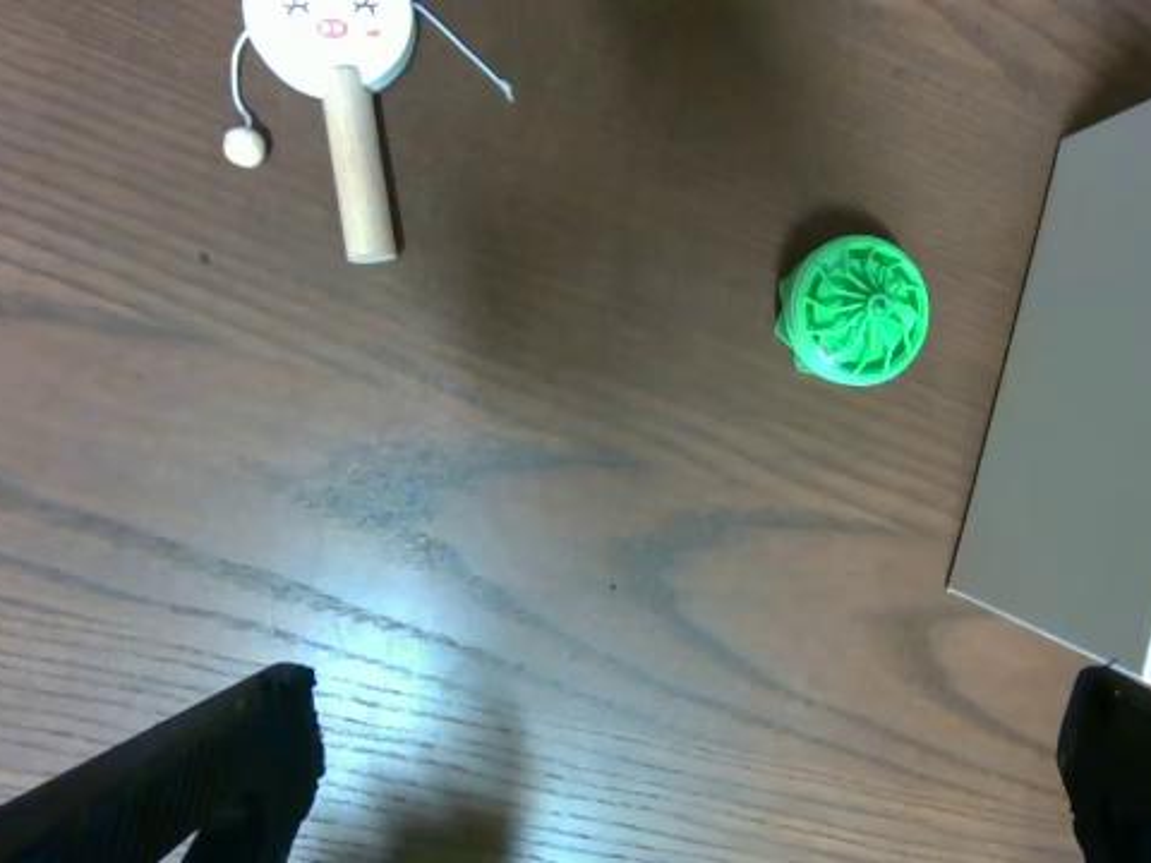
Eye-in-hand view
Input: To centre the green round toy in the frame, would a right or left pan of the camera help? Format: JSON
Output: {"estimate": "right"}
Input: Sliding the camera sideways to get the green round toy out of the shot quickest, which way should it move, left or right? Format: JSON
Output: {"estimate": "left"}
